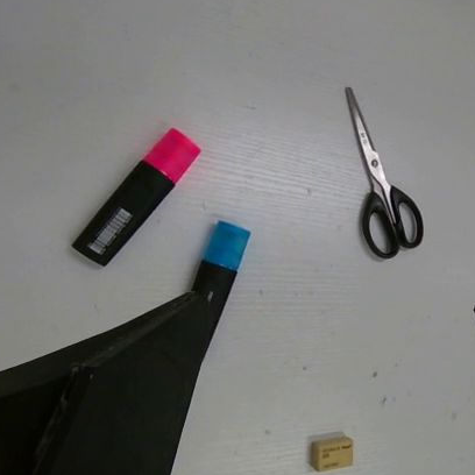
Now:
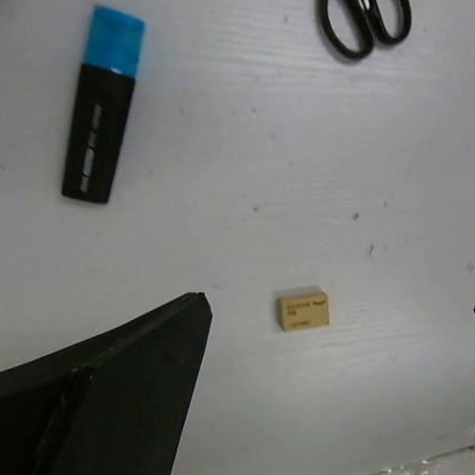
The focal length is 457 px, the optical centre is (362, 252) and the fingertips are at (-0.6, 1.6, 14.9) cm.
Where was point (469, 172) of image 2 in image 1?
[456, 340]
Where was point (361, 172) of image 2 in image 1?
[381, 341]
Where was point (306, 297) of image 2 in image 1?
[336, 442]
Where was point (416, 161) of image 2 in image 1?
[419, 332]
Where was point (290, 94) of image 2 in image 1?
[336, 282]
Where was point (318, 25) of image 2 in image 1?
[360, 232]
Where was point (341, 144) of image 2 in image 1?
[368, 320]
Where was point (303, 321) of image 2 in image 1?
[333, 463]
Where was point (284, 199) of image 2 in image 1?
[325, 361]
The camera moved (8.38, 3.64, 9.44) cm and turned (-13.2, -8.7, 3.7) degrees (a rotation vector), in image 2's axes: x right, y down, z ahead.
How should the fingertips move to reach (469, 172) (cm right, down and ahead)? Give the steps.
In image 1: (456, 340)
Lens distortion: small
With the camera's turn undone = (456, 340) rotated by (13.2, 8.7, -3.7) degrees = (532, 226)
Parallax in x = 532 - 469 = 63 px
Pixels from centre = 532 - 362 = 170 px
Depth = (focal length · move right - pixels from centre · move ahead) / parallax = (457 · 8.38 - 170 · 9.44) / 63 = (3829.66 - 1604.8) / 63 = 2224.86 / 63 = 35.3 cm
Right of the camera = (x - centre x) · depth / focal length = (469 - 362) · 35.3 / 457 = 8.3 cm
Down from the camera = (y - centre y) · depth / focal length = (172 - 252) · 35.3 / 457 = -6.2 cm
Offset = (right, down, depth) - fingertips = (8.3, -6.2, 35.3) - (-0.6, 1.6, 14.9) = (8.9, -7.8, 20.4) cm
Between the fingers? no
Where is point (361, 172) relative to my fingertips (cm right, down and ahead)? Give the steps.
In image 1: (381, 341)
Lens distortion: small
With the camera's turn undone = (381, 341) rotated by (13.2, 8.7, -3.7) degrees = (453, 231)
Parallax in x = 453 - 361 = 92 px
Pixels from centre = 453 - 362 = 91 px
Depth = (focal length · move right - pixels from centre · move ahead) / parallax = (457 · 8.38 - 91 · 9.44) / 92 = (3829.66 - 859.04) / 92 = 2970.62 / 92 = 32.3 cm
Right of the camera = (x - centre x) · depth / focal length = (361 - 362) · 32.3 / 457 = -0.1 cm
Down from the camera = (y - centre y) · depth / focal length = (172 - 252) · 32.3 / 457 = -5.7 cm
Offset = (right, down, depth) - fingertips = (-0.1, -5.7, 32.3) - (-0.6, 1.6, 14.9) = (0.5, -7.3, 17.4) cm
Between the fingers? no
